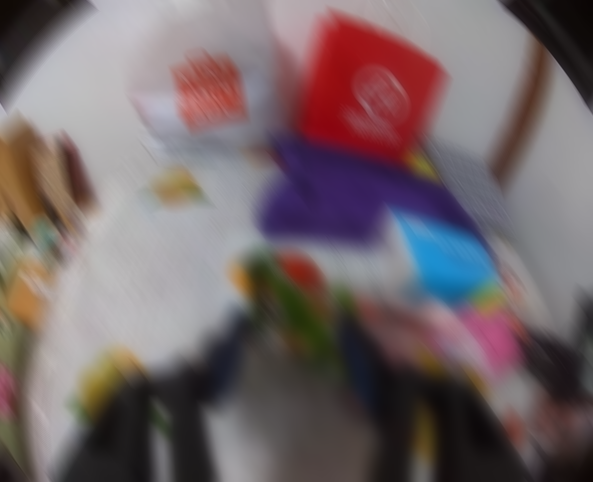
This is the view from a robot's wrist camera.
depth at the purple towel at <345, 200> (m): 0.30
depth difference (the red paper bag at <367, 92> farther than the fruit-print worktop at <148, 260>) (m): 0.10
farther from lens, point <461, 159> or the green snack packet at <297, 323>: point <461, 159>
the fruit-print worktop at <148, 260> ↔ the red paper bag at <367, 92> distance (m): 0.38
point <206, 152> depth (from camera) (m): 0.32
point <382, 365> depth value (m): 0.07
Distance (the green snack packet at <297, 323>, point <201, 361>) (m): 0.05
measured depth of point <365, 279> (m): 0.22
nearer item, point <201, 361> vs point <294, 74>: point <201, 361>
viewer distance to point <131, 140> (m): 0.37
